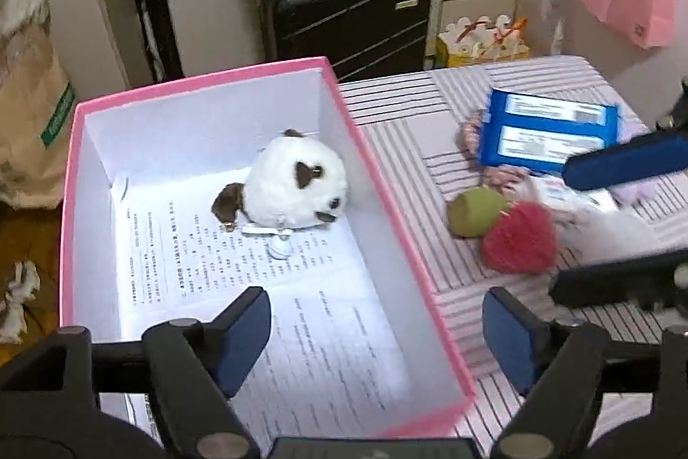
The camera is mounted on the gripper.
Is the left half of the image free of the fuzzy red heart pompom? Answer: yes
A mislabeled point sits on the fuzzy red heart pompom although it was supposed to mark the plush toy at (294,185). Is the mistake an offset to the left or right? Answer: right
